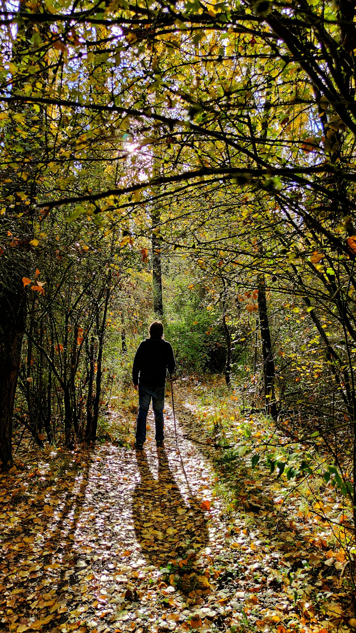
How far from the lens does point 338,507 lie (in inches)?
146

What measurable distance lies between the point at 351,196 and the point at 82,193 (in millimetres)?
2514

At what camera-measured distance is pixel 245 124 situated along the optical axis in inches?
98.7

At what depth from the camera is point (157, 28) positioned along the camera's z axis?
7.41 ft

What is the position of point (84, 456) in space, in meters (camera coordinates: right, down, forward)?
(-1.55, 2.32, 5.83)

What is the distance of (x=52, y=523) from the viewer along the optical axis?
394cm

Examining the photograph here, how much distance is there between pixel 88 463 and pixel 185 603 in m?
3.11

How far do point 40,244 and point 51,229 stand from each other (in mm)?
531

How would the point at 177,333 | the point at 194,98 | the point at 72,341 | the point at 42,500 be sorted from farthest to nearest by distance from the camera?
the point at 177,333 > the point at 72,341 > the point at 42,500 > the point at 194,98

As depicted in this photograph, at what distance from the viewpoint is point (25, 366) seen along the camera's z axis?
6.00m

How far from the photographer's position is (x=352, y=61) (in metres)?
2.23

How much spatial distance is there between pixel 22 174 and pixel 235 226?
235cm

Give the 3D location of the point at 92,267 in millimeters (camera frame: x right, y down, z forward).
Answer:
(-1325, -761, 5473)

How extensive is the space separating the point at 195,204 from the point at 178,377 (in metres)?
11.3

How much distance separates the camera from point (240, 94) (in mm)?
2639

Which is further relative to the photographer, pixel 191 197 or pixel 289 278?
pixel 289 278

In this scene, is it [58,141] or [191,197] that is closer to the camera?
[191,197]

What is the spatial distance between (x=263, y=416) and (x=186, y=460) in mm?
1796

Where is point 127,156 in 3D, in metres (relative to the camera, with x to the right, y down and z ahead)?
(-0.24, -0.76, 1.68)

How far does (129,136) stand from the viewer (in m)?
1.59

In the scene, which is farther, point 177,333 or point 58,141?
point 177,333

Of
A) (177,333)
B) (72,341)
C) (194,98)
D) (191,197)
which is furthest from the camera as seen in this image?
(177,333)

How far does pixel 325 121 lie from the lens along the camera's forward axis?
2.46 meters
